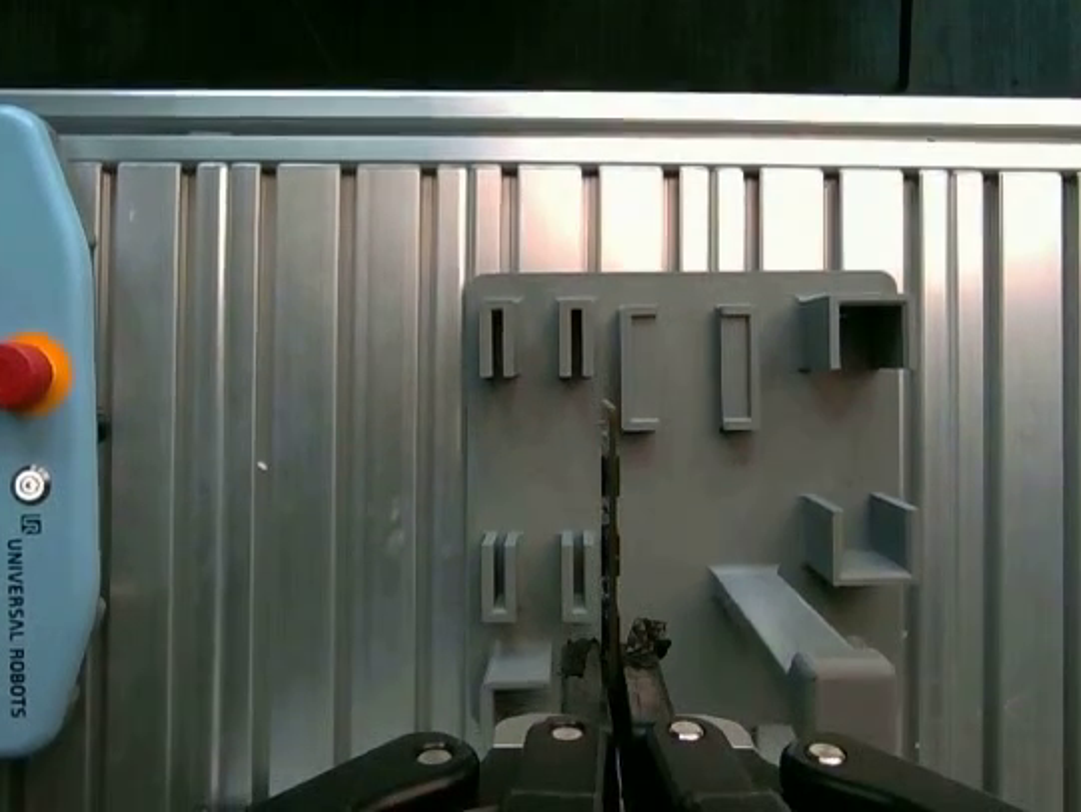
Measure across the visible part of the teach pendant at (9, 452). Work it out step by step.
True size: about 29.1 cm
Endpoints: (9, 107), (9, 757)
Size in pixels = 757 - 107 = 650 px
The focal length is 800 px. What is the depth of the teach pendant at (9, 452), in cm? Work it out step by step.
Distance = focal length * true size / size in pixels = 800 * 29.1 / 650 = 35.8 cm
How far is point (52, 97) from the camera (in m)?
0.386
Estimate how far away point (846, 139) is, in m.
0.392
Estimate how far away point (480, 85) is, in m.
1.199
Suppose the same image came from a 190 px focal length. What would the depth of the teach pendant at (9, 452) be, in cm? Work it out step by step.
Distance = focal length * true size / size in pixels = 190 * 29.1 / 650 = 8.5 cm
